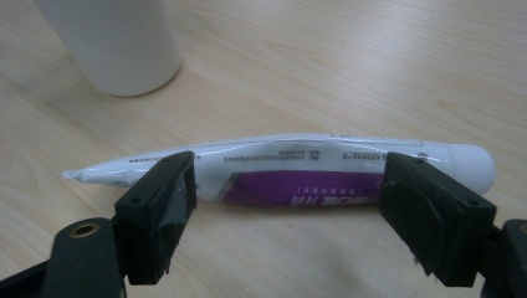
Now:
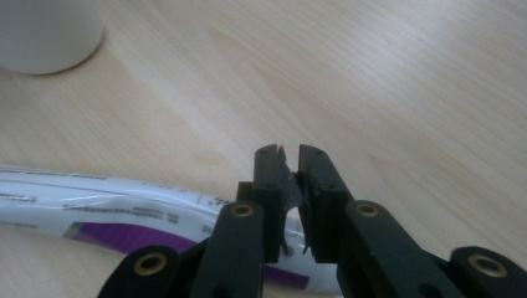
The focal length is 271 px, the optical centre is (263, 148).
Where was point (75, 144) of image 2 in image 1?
[186, 139]
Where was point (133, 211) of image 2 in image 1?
[279, 156]
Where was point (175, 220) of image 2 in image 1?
[317, 156]
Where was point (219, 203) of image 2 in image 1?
[348, 135]
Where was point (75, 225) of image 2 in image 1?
[232, 178]
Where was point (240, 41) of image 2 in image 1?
[292, 44]
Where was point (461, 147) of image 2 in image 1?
[510, 82]
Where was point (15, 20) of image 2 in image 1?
[135, 43]
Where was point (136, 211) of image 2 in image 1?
[281, 156]
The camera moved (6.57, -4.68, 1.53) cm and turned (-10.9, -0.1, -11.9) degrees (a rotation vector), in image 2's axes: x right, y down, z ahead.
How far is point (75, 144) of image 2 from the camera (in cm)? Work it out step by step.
Match in image 1: (186, 139)
Lens distortion: small
Corrected for the turn = (186, 139) rotated by (10.9, 0.1, 11.9) degrees = (193, 70)
Disparity in x = 193 - 75 = 118 px
Pixels from centre = 193 - 263 = -70 px
Depth = (focal length · move right - pixels from centre · move ahead) / disparity = (271 · 6.57 - (-70) · 1.53) / 118 = (1780.47 - (-107.1)) / 118 = 1887.57 / 118 = 16.0 cm
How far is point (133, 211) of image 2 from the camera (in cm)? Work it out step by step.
Match in image 1: (279, 156)
Lens distortion: small
Corrected for the turn = (279, 156) rotated by (10.9, 0.1, 11.9) degrees = (283, 108)
Disparity in x = 283 - 133 = 150 px
Pixels from centre = 283 - 263 = 20 px
Depth = (focal length · move right - pixels from centre · move ahead) / disparity = (271 · 6.57 - 20 · 1.53) / 150 = (1780.47 - 30.6) / 150 = 1749.87 / 150 = 11.7 cm
